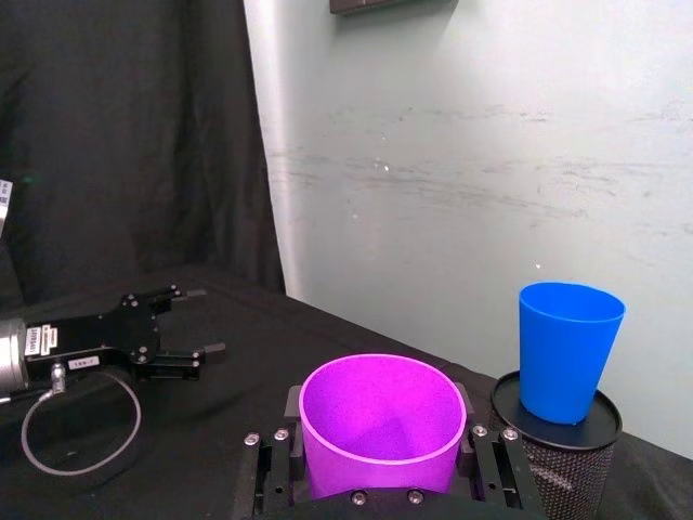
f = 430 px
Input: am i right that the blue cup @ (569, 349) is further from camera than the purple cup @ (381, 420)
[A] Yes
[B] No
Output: A
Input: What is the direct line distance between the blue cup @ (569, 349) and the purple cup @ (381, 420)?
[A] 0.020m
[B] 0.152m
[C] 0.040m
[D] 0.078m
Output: B
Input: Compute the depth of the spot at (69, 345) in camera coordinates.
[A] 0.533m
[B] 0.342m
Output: B
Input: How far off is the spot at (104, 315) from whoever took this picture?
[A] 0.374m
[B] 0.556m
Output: A
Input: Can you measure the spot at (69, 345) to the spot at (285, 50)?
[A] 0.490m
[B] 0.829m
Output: B
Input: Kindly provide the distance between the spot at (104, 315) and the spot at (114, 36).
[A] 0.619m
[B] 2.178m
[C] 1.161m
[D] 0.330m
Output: A
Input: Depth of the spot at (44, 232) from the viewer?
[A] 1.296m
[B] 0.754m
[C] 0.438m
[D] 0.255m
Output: B
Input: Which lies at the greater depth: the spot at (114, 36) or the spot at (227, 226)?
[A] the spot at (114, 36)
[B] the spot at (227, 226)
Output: B
